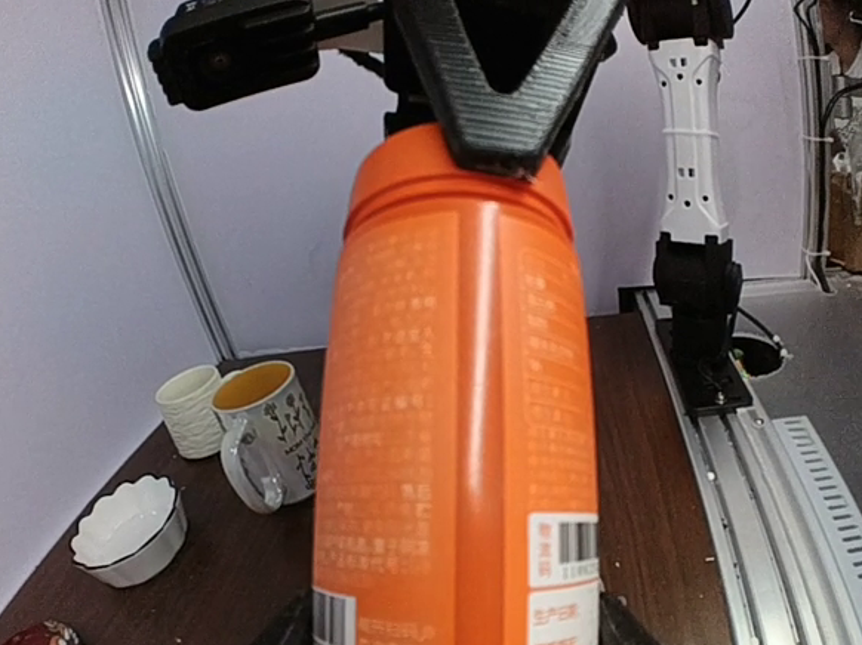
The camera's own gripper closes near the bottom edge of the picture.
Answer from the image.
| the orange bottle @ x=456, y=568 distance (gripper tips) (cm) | 3.9 |
